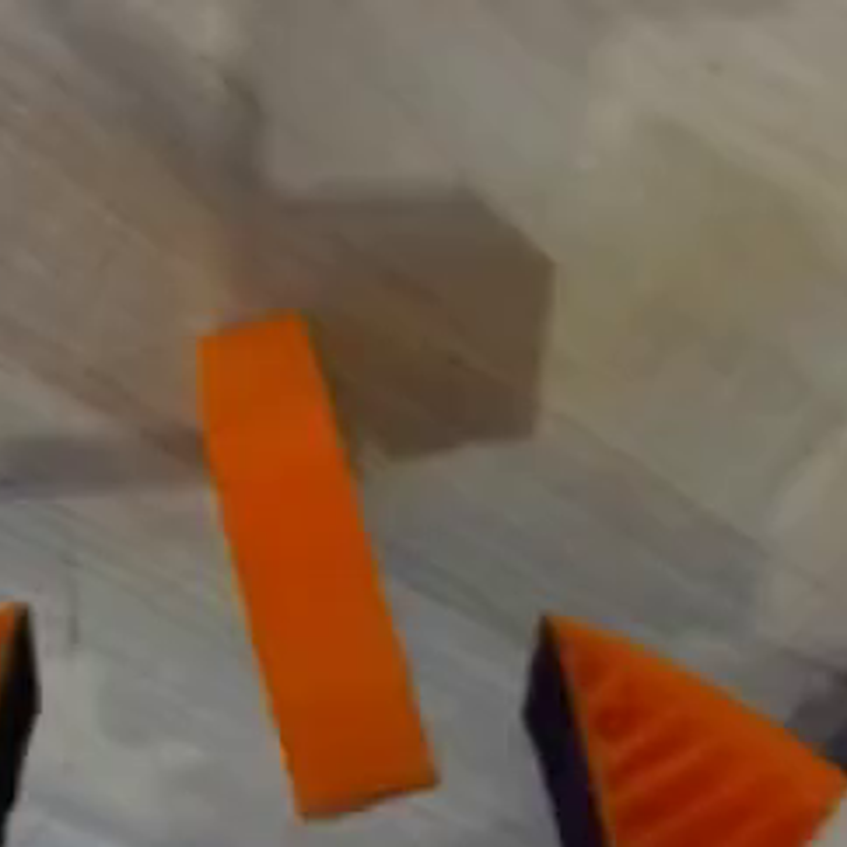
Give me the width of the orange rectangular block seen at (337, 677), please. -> 0.7 inches
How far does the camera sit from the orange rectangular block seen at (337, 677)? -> 6.8 inches
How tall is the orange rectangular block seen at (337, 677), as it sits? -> 3.5 inches
